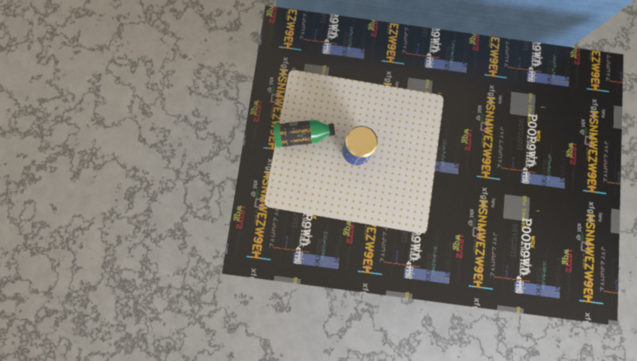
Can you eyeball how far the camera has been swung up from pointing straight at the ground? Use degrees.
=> 9
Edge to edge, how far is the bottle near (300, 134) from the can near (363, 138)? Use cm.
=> 2.9
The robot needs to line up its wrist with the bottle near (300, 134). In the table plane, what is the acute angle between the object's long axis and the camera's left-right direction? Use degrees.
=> 7
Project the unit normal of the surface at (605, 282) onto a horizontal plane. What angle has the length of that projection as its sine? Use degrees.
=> 0
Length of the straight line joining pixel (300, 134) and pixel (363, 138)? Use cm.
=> 15.5
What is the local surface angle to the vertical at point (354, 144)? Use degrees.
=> 90
